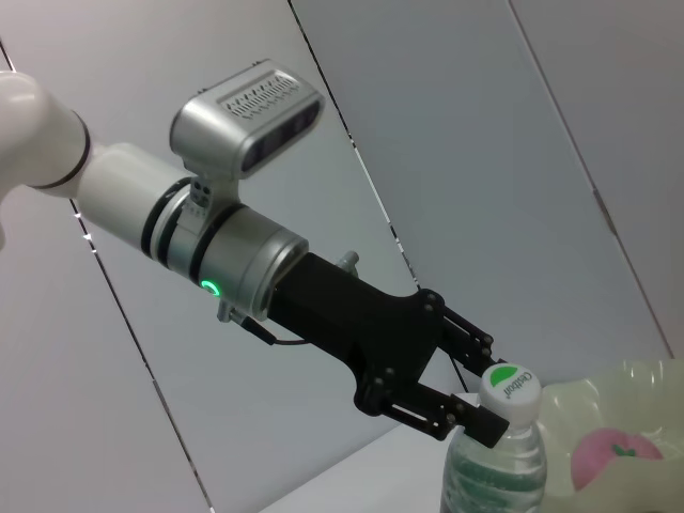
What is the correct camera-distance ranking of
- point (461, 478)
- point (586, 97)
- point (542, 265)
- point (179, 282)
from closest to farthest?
point (461, 478) < point (586, 97) < point (542, 265) < point (179, 282)

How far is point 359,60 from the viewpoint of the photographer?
880 mm

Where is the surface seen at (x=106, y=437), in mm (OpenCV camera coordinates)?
(-299, 221, 804)

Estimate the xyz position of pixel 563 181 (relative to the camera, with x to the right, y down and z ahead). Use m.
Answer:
(0.215, -0.077, 0.651)

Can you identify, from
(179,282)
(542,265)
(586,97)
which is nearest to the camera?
(586,97)

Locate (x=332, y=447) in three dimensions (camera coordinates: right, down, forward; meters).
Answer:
(-0.022, 0.264, 0.905)

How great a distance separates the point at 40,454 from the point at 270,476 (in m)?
0.285

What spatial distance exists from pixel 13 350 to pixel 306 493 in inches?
15.64

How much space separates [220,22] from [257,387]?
52.0 centimetres

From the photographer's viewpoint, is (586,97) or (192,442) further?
(192,442)

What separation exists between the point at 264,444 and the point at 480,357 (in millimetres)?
546

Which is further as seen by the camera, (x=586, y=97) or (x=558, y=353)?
(x=558, y=353)

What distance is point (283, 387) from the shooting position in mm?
893

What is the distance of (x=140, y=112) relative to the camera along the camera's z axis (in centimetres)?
87.7

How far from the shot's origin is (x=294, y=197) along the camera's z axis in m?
0.938

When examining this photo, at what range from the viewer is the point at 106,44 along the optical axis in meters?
0.873

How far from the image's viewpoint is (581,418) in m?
0.582

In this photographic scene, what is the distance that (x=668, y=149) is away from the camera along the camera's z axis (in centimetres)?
54.1

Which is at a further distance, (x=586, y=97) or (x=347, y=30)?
(x=347, y=30)

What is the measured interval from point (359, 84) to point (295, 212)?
20.0 cm

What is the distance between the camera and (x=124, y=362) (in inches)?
32.42

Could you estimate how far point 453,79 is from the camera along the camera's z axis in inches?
28.79

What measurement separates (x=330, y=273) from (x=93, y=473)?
564mm
